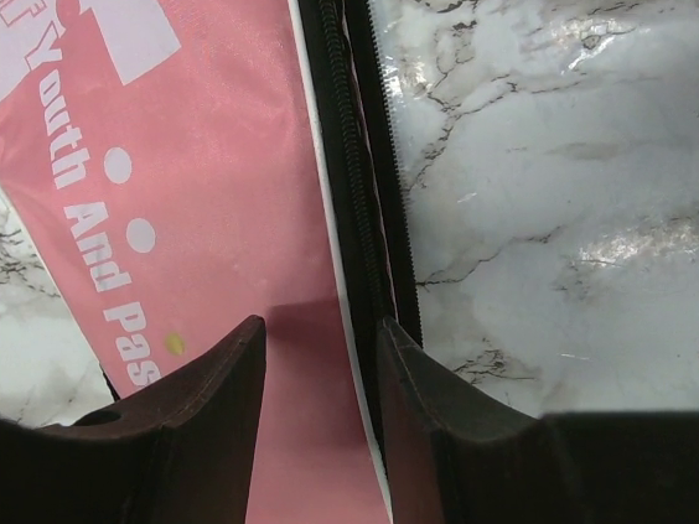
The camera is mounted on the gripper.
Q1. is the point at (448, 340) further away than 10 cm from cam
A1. Yes

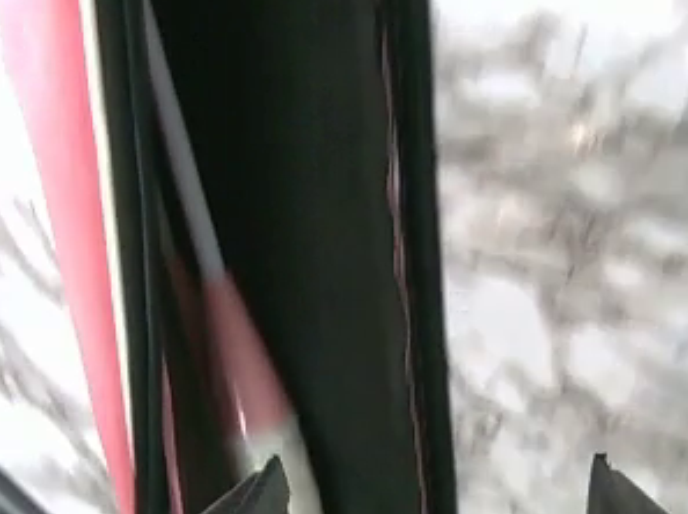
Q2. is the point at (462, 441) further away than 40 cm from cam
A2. No

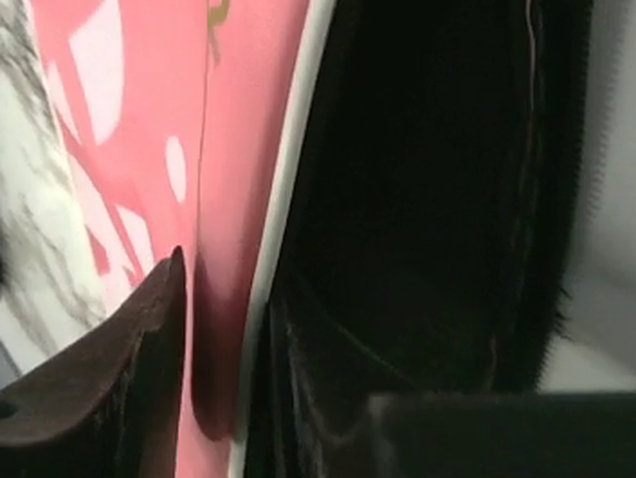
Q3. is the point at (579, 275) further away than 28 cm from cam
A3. No

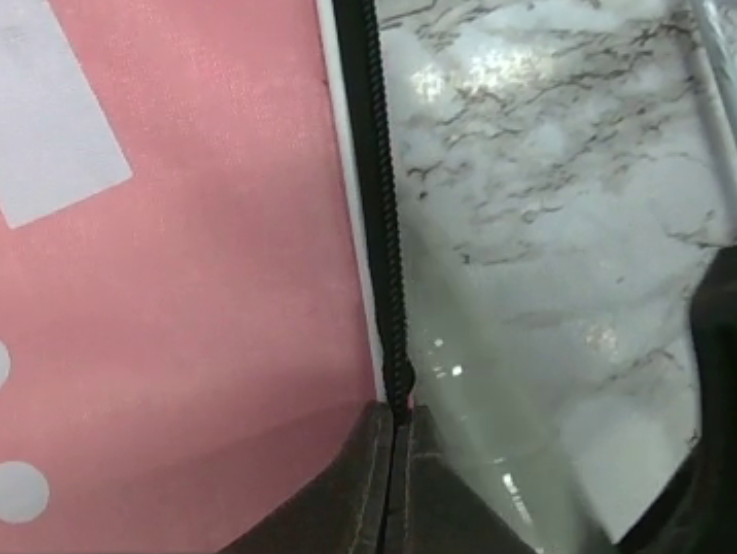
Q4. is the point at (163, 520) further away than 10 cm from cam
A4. Yes

